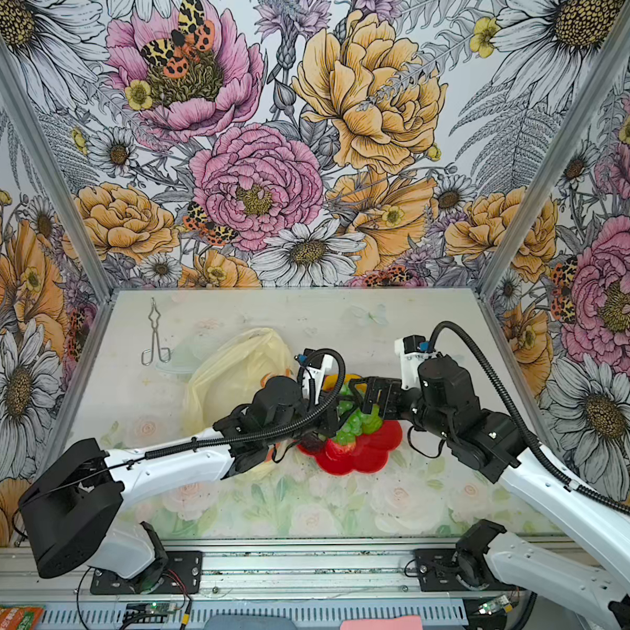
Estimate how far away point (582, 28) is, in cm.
76.7
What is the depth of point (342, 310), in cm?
119.9
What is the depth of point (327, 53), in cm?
80.1
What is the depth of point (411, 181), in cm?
100.7
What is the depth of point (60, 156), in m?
0.948
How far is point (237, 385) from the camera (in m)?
1.021
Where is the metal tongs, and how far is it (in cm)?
(154, 316), 117.9 cm
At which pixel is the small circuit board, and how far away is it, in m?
(149, 608), 0.719 m
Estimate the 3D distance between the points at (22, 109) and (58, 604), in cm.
97.3
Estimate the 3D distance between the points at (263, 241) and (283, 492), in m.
0.670
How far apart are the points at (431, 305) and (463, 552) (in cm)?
73.8
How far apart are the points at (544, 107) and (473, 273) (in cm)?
48.6
